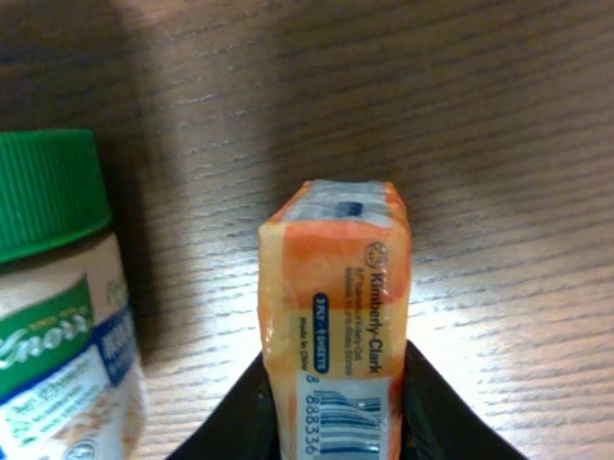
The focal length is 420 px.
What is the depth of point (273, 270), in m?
0.07
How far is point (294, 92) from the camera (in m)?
0.11
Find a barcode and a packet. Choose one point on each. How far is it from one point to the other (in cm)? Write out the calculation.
Barcode: at (342, 414), depth ~ 7.0 cm
Packet: at (334, 240), depth ~ 6.5 cm
Offset in the image plane ~ 3.0 cm
Depth offset = 7.0 - 6.5 = 0.5 cm
Total distance = sqrt(offset in the image plane**2 + depth offset**2) = sqrt(3.0**2 + 0.5**2) = 3.0 cm
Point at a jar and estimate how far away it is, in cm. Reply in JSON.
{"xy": [35, 390], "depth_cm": 7.6}
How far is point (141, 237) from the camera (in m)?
0.12
